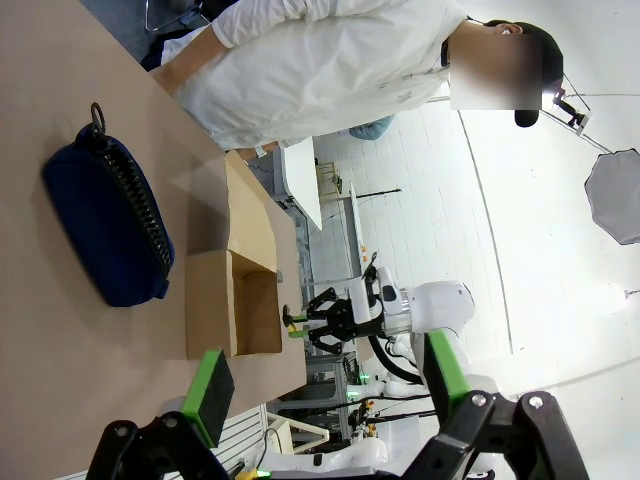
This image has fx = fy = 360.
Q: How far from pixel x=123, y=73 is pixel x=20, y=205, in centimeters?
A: Looks like 28.8 cm.
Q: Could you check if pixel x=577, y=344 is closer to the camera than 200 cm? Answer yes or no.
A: No
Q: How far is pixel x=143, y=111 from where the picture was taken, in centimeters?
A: 51.5 cm.
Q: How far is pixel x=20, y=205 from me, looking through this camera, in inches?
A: It's 11.0 in away.
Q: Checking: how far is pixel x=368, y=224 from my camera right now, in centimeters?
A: Estimated at 465.4 cm.
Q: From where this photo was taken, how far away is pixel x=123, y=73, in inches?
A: That's 18.1 in.
